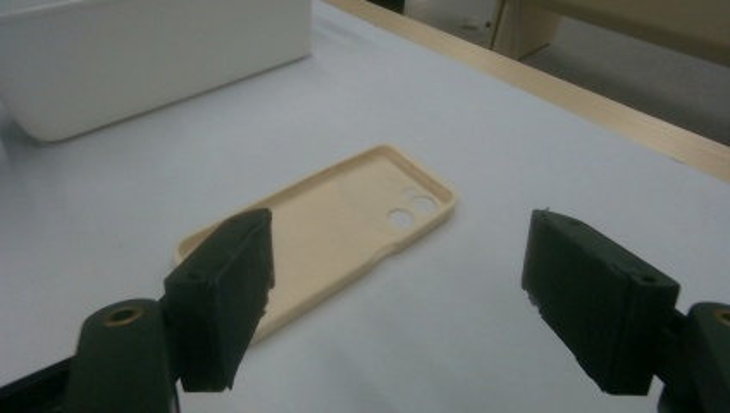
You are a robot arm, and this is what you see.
Of the surface at 467,73 and the case seen at 334,233, the more distant from the viewpoint is the surface at 467,73.
The distance from the camera to the surface at 575,336 is 0.08 meters.
With the surface at 240,210 set to zero depth, the surface at 529,71 sits at 0.19 meters.
Of the surface at 124,162 and the surface at 157,255, the more remote from the camera is the surface at 124,162.
The surface at 54,117 sits 0.28 meters from the camera.
The surface at 575,336 and the case seen at 334,233 are 0.17 meters apart.
